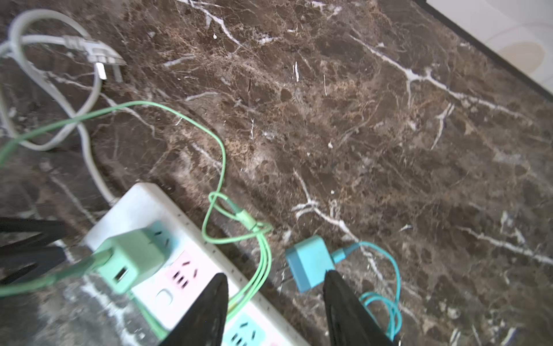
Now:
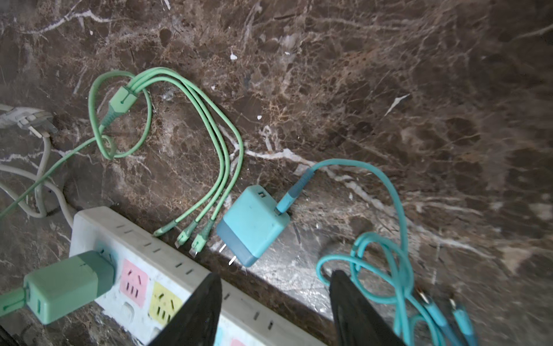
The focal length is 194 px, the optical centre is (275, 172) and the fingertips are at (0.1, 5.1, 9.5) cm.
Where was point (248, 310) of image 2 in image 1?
[282, 323]
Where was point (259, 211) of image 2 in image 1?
[325, 257]
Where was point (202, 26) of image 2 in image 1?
[317, 111]
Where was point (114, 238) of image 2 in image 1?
[180, 227]
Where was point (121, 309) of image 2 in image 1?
[158, 293]
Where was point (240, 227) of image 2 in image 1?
[308, 264]
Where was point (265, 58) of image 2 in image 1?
[349, 160]
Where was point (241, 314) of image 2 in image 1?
[280, 325]
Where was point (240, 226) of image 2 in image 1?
[308, 263]
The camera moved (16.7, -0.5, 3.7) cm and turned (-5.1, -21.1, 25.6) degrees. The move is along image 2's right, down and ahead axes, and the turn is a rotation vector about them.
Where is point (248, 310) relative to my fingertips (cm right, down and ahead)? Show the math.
Match in image 1: (282, 323)
Lens distortion: small
Without the rotation = (282, 323) rotated by (5.1, 21.1, -25.6) degrees = (422, 282)
Parallax in x = 422 - 248 = 174 px
Pixels from centre = 422 - 275 = 147 px
Depth = (focal length * move right - pixels from centre * move ahead) / parallax = (194 * 16.7 - 147 * 3.7) / 174 = (3239.8 - 543.9) / 174 = 2695.9 / 174 = 15.5 cm
Right of the camera ~ -2.2 cm
Down from the camera ~ 10.4 cm
From the fingertips = (right, down, depth) - fingertips = (-2.2, 10.4, 15.5) - (0.1, 5.1, 9.5) = (-2.3, 5.3, 6.0) cm
Is that point where the fingertips would close? no
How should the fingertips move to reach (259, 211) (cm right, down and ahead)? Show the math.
Match in image 1: (325, 257)
Lens distortion: small
Without the rotation = (325, 257) rotated by (5.1, 21.1, -25.6) degrees = (445, 201)
Parallax in x = 445 - 259 = 186 px
Pixels from centre = 445 - 275 = 170 px
Depth = (focal length * move right - pixels from centre * move ahead) / parallax = (194 * 16.7 - 170 * 3.7) / 186 = (3239.8 - 629) / 186 = 2610.8 / 186 = 14.0 cm
Right of the camera = (x - centre x) * depth / focal length = (259 - 275) * 14.0 / 194 = -1.2 cm
Down from the camera = (y - centre y) * depth / focal length = (211 - 172) * 14.0 / 194 = 2.8 cm
From the fingertips = (right, down, depth) - fingertips = (-1.2, 2.8, 14.0) - (0.1, 5.1, 9.5) = (-1.3, -2.3, 4.5) cm
Is that point where the fingertips would close? no
